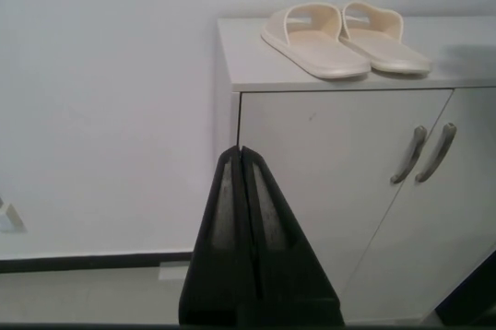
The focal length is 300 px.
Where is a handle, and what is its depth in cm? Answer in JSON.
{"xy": [449, 130], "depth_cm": 31.2}
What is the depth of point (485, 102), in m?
0.303
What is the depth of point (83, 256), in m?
0.770
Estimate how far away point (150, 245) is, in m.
0.771
